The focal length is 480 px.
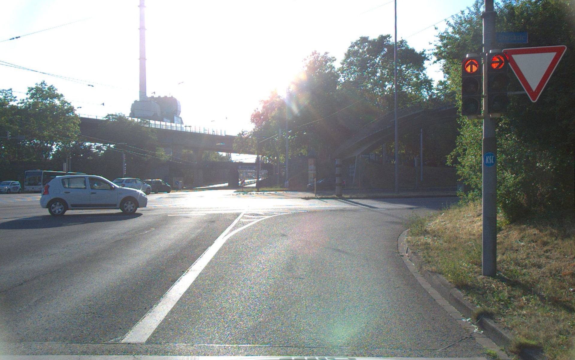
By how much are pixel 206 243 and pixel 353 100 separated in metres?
63.5

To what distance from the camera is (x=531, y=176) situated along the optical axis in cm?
981

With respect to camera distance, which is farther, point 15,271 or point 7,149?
point 7,149

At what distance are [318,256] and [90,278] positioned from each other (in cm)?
406

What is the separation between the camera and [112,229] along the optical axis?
14088 millimetres

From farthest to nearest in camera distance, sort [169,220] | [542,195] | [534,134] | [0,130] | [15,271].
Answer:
[0,130], [169,220], [542,195], [534,134], [15,271]

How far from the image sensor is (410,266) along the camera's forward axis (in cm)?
853

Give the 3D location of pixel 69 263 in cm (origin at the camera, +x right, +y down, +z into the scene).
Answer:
(-395, 146, 859)

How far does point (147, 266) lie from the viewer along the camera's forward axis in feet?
27.0

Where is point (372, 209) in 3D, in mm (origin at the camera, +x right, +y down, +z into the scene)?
(3773, 1439, 22647)

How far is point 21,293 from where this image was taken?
624 cm

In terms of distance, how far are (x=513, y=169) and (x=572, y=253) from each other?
11.1 ft

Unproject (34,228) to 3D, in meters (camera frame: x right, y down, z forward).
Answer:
(-7.56, 1.43, 14.21)

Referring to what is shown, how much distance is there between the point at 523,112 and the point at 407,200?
2023 cm

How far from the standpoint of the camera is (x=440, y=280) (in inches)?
274

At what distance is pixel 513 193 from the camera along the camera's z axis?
34.2 ft

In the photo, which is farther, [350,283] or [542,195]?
[542,195]

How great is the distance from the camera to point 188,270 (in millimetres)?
7949

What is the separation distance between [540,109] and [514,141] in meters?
0.84

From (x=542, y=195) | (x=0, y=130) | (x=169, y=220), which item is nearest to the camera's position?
(x=542, y=195)

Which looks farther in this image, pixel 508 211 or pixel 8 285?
pixel 508 211

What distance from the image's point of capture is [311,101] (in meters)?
78.4

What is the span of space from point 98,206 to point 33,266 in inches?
436
